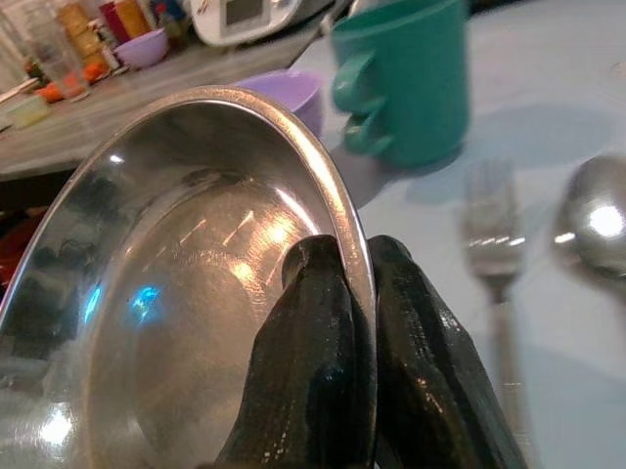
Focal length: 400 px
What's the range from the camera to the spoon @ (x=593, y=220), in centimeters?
The camera is 16.4 centimeters from the spoon @ (x=593, y=220).
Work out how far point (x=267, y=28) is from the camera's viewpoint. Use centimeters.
73.8 centimeters.
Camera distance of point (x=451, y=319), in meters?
Estimated at 0.067 meters.
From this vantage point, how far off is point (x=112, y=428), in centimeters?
Point (x=112, y=428) sits about 15.0 centimeters away.
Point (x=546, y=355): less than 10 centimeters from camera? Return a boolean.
false
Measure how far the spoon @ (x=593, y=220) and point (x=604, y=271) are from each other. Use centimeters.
Straight line: 2.1 centimeters.
